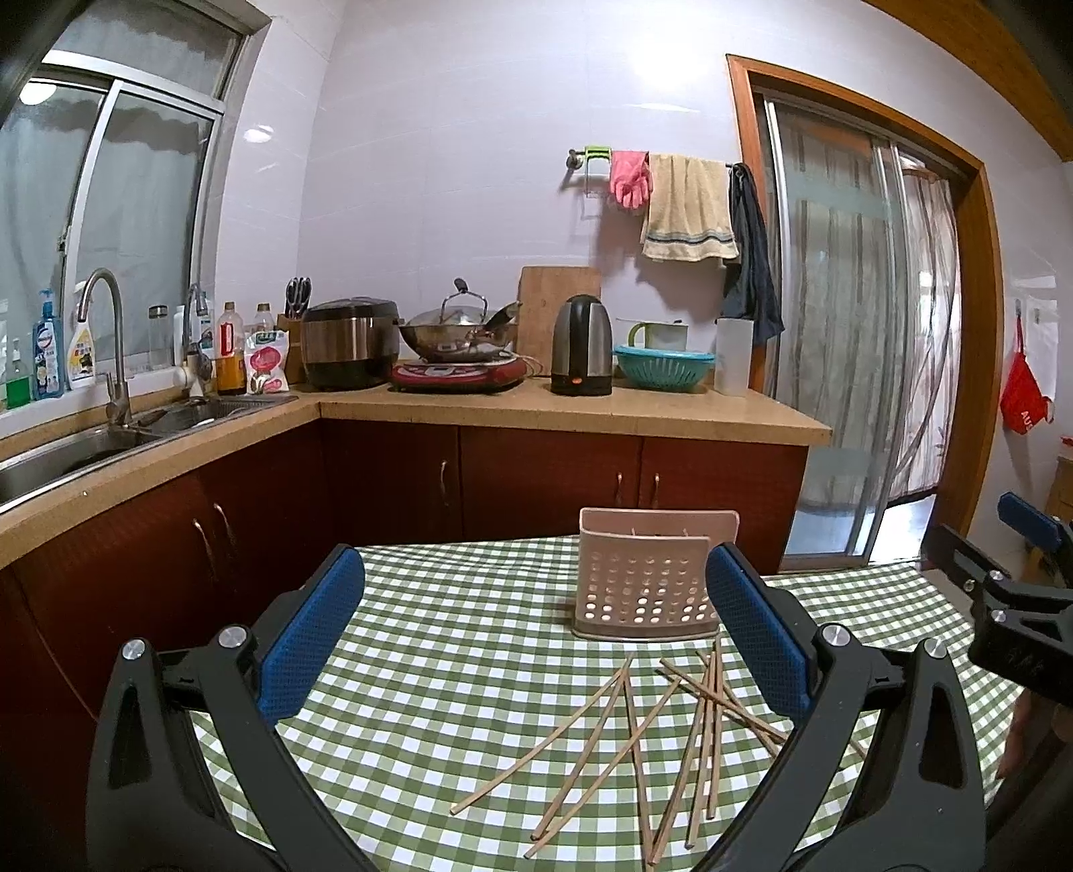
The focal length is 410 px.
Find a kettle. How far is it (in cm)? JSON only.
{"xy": [583, 325], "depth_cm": 88.3}
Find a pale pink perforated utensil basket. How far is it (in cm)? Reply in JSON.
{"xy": [642, 588], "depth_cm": 41.2}
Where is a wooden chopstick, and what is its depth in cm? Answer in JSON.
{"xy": [676, 682], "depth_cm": 34.7}
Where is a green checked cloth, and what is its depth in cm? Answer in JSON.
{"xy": [456, 664], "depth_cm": 39.2}
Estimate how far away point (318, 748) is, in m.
0.251
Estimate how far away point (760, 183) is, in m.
1.041
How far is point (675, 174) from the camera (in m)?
1.029
